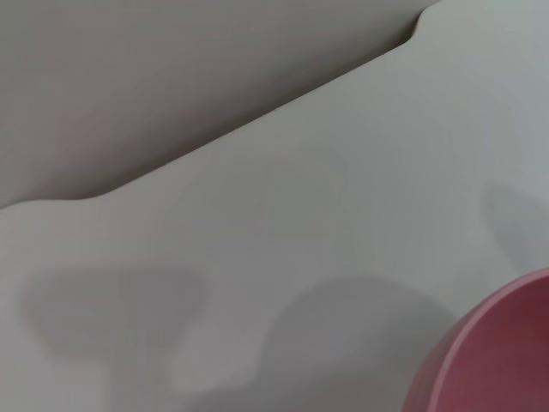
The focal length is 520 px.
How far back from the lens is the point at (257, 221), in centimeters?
Approx. 35.5 cm.

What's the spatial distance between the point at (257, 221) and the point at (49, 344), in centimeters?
Approx. 14.7 cm.

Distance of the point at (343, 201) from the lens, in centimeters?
Approx. 37.2 cm.

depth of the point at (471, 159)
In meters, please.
Approx. 0.406 m.

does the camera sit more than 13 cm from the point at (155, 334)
Yes.

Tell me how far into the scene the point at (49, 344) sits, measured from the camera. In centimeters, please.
Approx. 29.8 cm.

